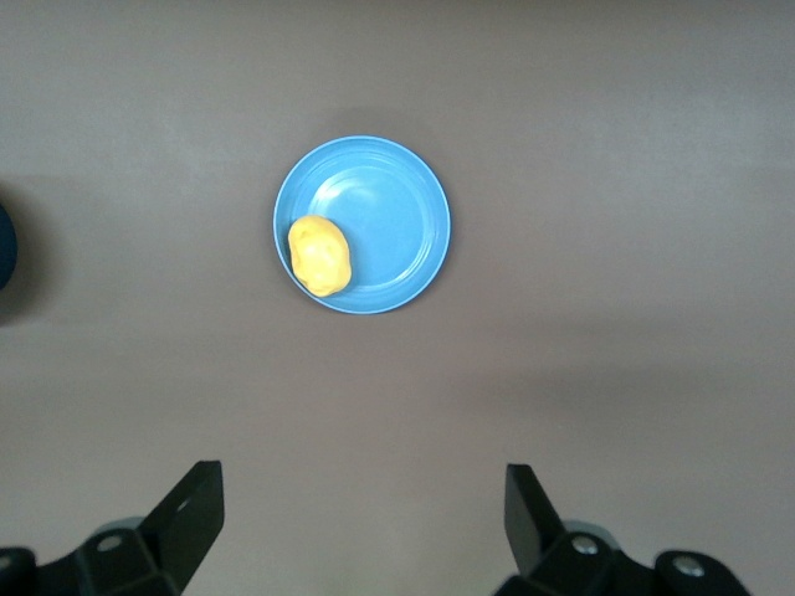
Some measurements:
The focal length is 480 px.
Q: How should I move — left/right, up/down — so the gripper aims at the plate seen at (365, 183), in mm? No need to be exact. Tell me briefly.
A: Jog 25 mm left and 148 mm up.
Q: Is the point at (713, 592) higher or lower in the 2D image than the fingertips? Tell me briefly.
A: The point at (713, 592) is lower in the 2D image.
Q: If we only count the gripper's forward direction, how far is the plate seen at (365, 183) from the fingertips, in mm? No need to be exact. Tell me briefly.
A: Looks like 408 mm.
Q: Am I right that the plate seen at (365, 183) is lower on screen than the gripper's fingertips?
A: No.
